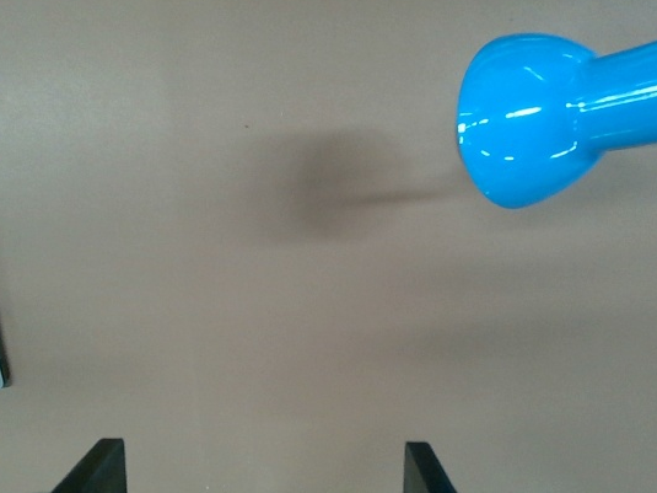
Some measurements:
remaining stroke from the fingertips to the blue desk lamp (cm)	13.7
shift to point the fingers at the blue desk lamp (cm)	right by 16.0, up by 14.9
